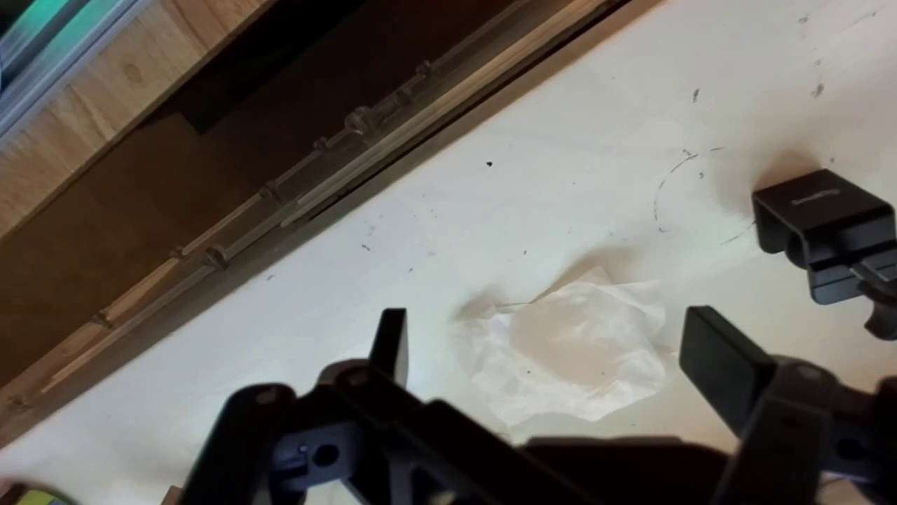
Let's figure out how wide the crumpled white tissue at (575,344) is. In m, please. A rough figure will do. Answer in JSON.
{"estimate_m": 0.10}
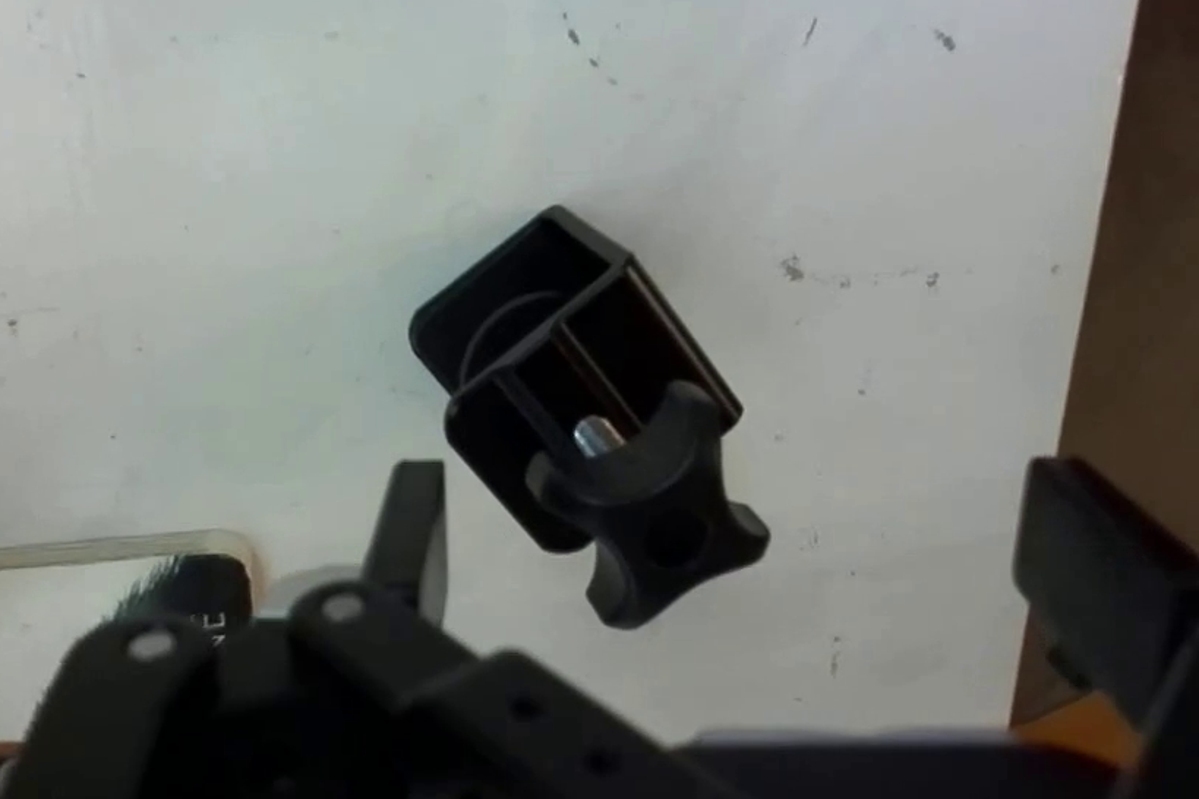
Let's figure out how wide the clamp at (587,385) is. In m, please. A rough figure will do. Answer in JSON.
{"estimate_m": 0.05}
